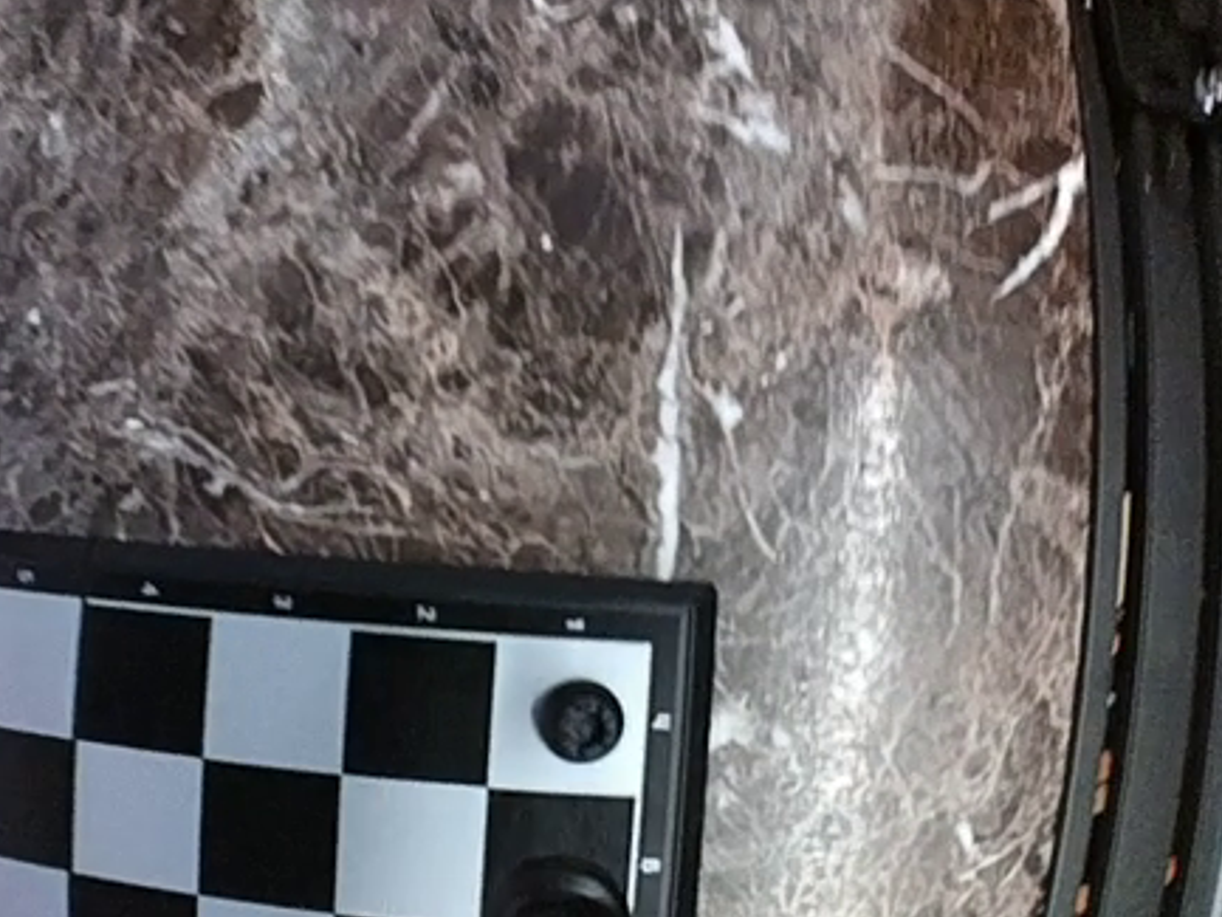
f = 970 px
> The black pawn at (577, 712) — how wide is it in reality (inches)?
0.7
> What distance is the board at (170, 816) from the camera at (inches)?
7.8
